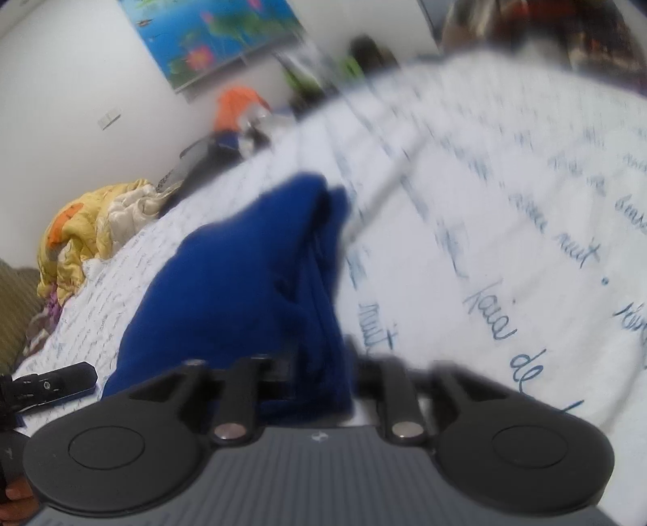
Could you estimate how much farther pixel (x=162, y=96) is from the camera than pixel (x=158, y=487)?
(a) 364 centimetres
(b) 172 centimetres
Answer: b
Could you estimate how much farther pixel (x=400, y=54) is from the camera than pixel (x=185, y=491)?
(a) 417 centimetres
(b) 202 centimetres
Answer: b
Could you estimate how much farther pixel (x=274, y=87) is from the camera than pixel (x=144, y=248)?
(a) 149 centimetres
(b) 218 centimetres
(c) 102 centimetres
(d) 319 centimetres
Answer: a
